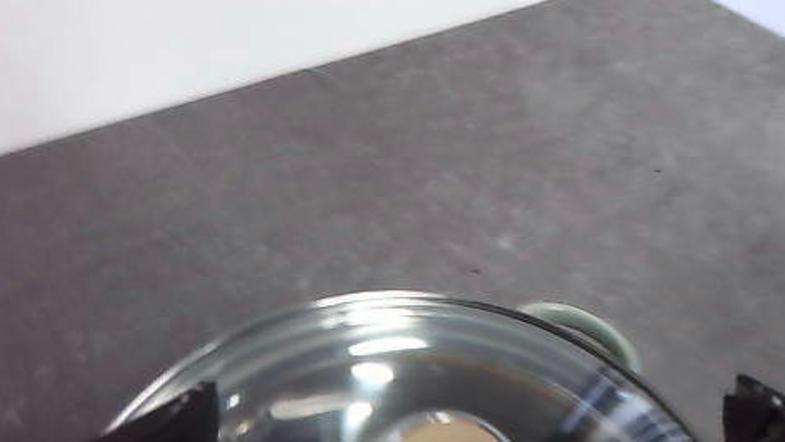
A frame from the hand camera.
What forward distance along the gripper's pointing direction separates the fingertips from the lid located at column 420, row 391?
18.7 centimetres
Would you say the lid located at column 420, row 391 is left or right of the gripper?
Left
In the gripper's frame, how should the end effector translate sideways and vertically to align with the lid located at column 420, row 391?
2.5 centimetres to the left, 11.0 centimetres down
